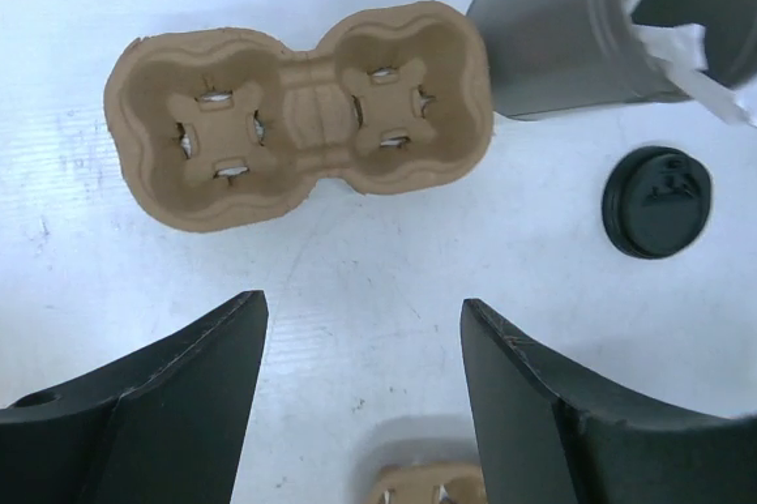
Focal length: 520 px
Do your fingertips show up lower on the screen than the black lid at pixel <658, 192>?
yes

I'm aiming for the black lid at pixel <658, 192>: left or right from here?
right

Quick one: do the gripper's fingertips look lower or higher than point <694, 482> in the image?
higher

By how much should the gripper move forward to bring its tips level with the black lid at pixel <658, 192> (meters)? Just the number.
0.202

